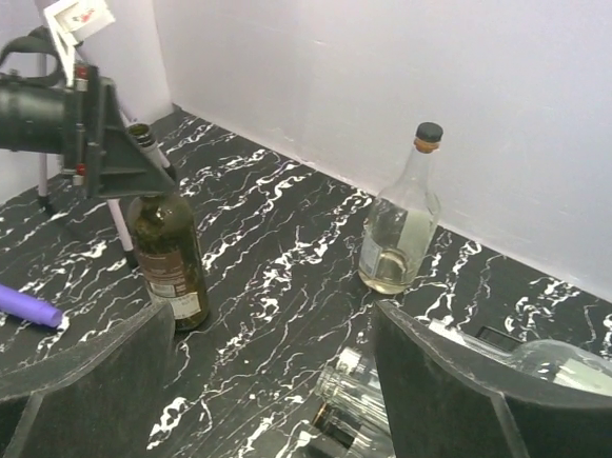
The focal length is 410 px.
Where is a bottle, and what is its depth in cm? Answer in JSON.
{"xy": [399, 229], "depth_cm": 53.5}
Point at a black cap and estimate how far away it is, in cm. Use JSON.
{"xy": [428, 132], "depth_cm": 46.0}
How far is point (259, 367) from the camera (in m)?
0.539
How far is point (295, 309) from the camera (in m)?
0.604
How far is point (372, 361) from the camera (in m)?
0.470
